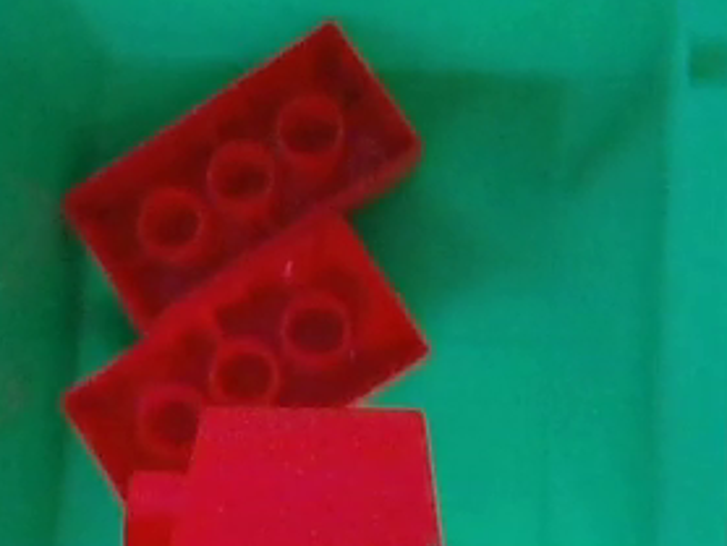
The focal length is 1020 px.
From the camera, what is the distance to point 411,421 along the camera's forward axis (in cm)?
8.4

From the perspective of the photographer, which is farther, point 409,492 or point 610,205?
point 610,205

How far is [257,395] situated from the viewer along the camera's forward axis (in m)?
0.190

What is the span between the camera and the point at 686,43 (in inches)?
5.62

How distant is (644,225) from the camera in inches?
5.95

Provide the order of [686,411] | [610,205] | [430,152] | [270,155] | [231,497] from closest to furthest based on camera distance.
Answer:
[231,497] → [686,411] → [610,205] → [270,155] → [430,152]

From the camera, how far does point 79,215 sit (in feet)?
0.625

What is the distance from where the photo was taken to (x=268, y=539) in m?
0.068

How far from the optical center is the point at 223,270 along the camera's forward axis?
7.54 inches

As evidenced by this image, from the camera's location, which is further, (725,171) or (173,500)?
(725,171)

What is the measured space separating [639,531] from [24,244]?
110 millimetres

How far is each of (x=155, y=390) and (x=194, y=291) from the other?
0.020m

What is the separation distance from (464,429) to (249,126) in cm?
7.5

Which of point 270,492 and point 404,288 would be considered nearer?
point 270,492

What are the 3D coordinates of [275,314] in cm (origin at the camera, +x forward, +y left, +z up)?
(19.2, 1.7, -0.8)

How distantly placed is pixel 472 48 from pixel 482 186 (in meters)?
0.029

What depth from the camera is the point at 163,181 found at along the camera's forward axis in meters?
0.195

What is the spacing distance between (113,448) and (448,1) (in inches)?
4.02

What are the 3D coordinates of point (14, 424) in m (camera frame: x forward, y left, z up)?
(0.177, 0.063, -0.027)

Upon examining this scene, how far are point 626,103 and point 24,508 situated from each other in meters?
0.128

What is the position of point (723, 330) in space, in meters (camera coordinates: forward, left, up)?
(0.138, -0.046, -0.008)

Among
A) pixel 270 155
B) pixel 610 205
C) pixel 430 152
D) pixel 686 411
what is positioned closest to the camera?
pixel 686 411

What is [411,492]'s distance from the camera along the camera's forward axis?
0.074 metres
